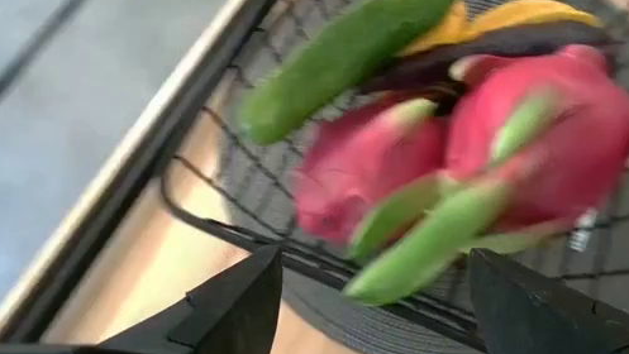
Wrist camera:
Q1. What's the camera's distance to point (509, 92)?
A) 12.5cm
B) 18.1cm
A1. B) 18.1cm

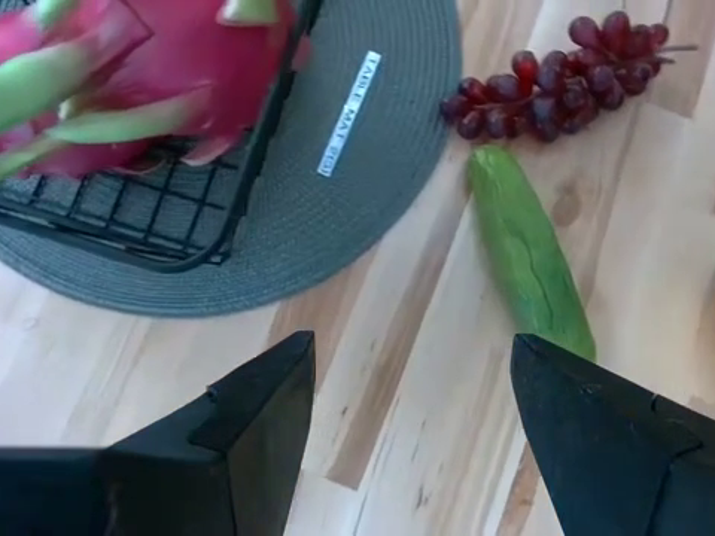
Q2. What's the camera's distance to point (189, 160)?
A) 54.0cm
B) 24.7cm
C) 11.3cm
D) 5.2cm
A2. B) 24.7cm

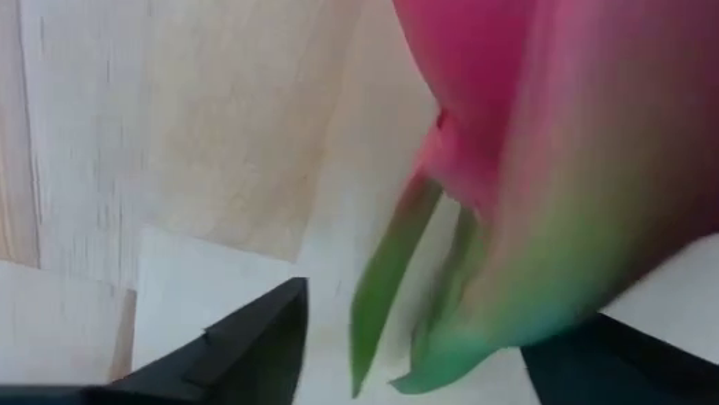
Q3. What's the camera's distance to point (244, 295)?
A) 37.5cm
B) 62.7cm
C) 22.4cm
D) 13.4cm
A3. D) 13.4cm

